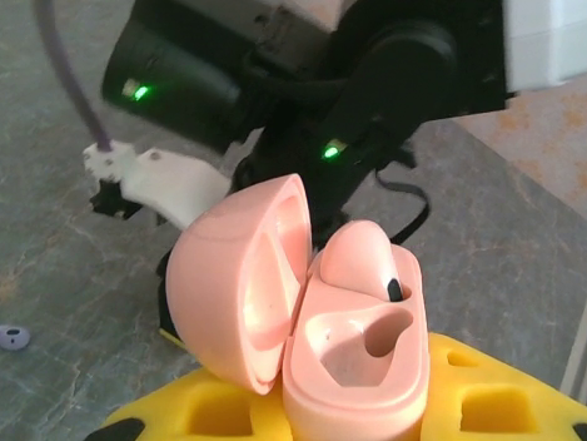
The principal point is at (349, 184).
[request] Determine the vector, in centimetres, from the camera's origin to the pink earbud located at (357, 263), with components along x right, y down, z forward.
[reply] 0.1, 1.3, 8.3
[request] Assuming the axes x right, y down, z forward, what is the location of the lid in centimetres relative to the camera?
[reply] -1.4, 1.1, 6.1
